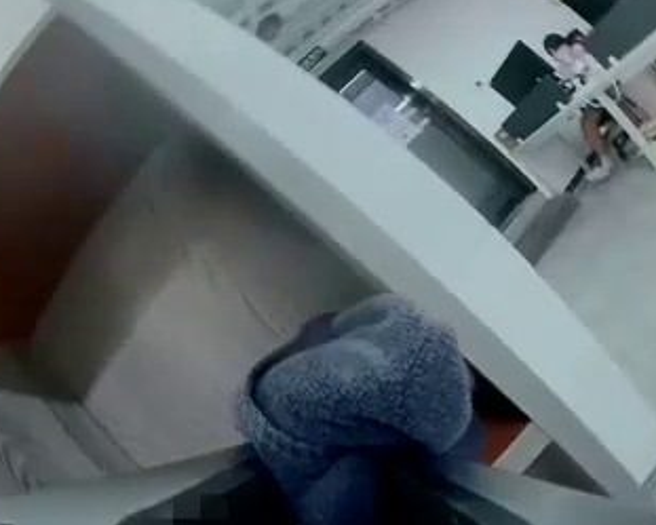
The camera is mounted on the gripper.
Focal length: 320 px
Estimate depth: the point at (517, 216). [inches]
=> Maybe 108.5 in.
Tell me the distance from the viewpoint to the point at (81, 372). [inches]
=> The depth is 9.0 in.
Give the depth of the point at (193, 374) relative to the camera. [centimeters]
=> Roughly 22.4 cm.
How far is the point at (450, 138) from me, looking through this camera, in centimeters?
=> It's roughly 290.2 cm from the lens.
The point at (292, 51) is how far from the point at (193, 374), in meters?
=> It comes to 3.051 m.
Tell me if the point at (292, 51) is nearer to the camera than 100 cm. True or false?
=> false
